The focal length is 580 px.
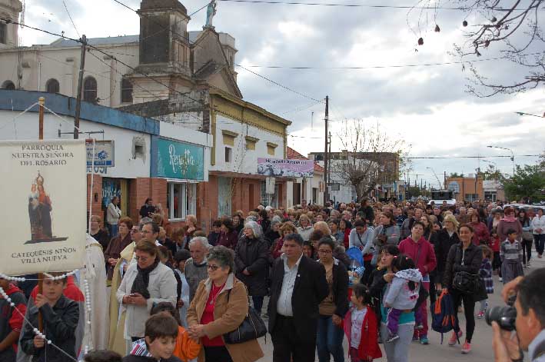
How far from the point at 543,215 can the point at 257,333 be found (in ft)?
58.4

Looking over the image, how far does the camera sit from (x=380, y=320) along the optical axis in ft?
22.8

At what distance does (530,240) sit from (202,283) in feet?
50.2

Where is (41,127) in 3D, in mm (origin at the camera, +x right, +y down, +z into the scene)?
(-2052, -470, 5117)

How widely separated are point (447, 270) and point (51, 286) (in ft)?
18.9

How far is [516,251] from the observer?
1283cm

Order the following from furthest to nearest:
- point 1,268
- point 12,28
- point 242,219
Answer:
1. point 12,28
2. point 242,219
3. point 1,268

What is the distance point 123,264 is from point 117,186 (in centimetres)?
1334

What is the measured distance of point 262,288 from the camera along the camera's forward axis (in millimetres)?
9656

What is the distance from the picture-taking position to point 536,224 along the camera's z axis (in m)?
20.2

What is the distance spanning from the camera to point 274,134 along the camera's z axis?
3803 cm

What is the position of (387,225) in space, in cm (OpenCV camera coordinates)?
(225, 87, 1127)

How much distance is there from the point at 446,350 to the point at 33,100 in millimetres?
12979

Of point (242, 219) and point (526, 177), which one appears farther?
point (526, 177)

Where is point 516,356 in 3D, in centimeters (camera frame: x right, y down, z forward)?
(106, 76, 249)

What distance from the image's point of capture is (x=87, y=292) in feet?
17.5

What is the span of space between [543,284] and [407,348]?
172 inches

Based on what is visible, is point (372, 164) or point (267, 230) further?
point (372, 164)

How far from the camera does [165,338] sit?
4414 mm

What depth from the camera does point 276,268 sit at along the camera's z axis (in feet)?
20.9

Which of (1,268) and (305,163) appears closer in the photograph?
(1,268)

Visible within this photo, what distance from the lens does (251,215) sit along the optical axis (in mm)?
14141

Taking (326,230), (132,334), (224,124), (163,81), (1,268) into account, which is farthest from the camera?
(163,81)
